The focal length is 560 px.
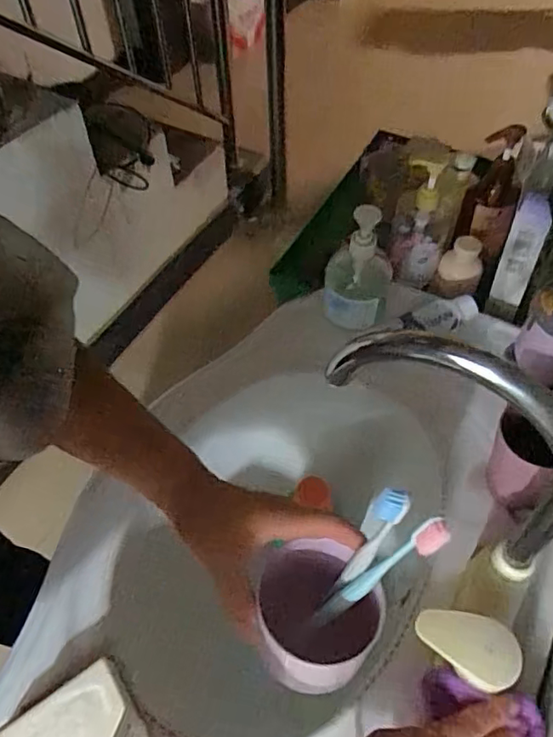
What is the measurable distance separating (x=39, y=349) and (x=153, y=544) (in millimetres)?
280

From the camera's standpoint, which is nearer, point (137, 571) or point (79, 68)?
point (137, 571)

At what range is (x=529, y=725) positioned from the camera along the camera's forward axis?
43.2 centimetres

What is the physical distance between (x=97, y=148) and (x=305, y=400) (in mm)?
936

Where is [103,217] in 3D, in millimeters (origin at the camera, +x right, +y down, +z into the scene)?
(-421, -367, 1360)

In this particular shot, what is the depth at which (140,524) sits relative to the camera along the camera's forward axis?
58.1 cm

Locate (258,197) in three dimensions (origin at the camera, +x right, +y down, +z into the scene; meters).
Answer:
(-0.066, -0.615, 2.005)

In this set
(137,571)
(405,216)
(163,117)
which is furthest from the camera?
(163,117)

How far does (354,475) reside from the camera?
0.72 m

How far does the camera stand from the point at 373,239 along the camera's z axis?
0.66 metres

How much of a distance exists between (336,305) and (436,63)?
2.12 m

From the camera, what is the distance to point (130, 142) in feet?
4.45

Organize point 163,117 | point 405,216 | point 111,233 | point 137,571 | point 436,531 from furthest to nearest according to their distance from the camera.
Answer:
point 163,117 > point 111,233 > point 405,216 > point 137,571 > point 436,531

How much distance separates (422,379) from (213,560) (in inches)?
14.06

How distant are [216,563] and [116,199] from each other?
1.14 metres

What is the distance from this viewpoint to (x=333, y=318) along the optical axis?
2.457 ft

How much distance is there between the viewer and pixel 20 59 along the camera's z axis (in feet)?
4.19

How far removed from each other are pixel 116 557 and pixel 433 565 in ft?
1.06

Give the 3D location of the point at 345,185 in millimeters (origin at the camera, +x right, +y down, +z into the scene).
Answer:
(125, -328, 1005)

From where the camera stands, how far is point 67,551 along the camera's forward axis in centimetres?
57.0

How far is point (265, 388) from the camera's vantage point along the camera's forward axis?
2.344 feet

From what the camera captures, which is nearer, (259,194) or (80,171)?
(80,171)

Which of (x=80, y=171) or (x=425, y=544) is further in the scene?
(x=80, y=171)
